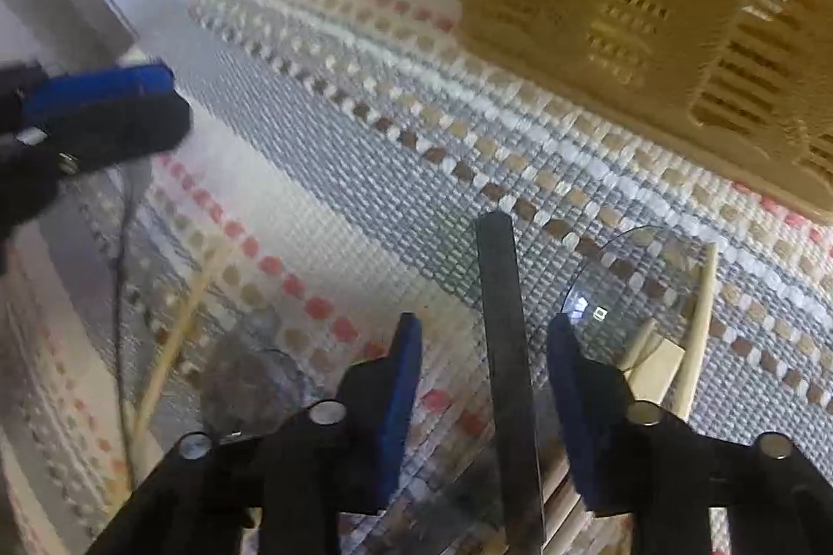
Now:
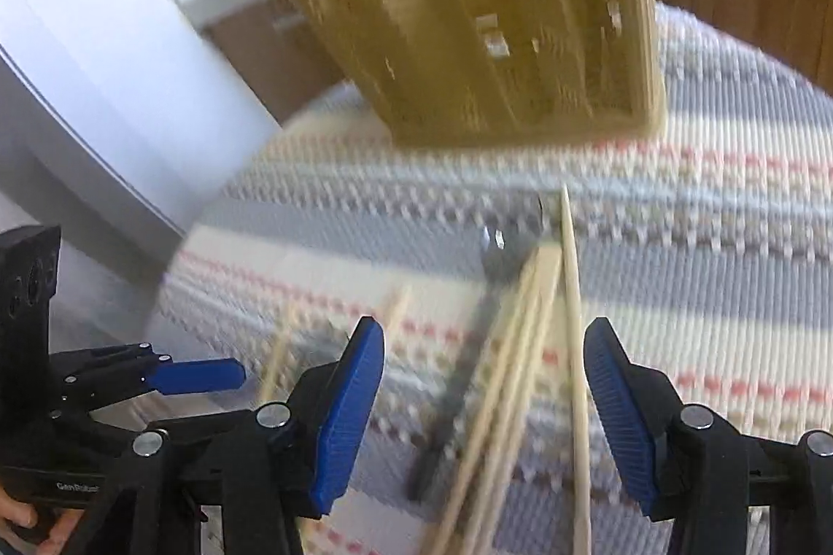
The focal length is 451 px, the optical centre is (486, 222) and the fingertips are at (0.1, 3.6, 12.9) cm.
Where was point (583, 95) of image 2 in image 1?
[806, 144]
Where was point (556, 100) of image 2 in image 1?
[771, 127]
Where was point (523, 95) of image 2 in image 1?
[733, 93]
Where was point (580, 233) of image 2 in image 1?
[714, 335]
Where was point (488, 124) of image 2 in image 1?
[641, 86]
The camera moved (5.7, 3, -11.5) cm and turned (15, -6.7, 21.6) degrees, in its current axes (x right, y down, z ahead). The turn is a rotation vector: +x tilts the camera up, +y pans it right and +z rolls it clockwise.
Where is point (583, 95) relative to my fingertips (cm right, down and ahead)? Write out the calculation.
Same point in image 1: (806, 144)
Lens distortion: too large to triangulate
Depth by eye ≈ 22.8 cm
Right of the camera ≈ 5.1 cm
Down from the camera ≈ -6.7 cm
Offset = (right, down, depth) - fingertips = (5.1, -6.7, 22.8) - (0.1, 3.6, 12.9) = (5.0, -10.3, 9.9) cm
Would the fingertips close on that exact spot? no
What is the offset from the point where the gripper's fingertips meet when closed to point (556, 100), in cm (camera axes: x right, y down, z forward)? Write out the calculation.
Same point in image 1: (771, 127)
Lens distortion: too large to triangulate
Depth by eye ≈ 23.5 cm
Right of the camera ≈ 3.8 cm
Down from the camera ≈ -6.6 cm
Offset = (right, down, depth) - fingertips = (3.8, -6.6, 23.5) - (0.1, 3.6, 12.9) = (3.7, -10.2, 10.6) cm
Would the fingertips close on that exact spot? no
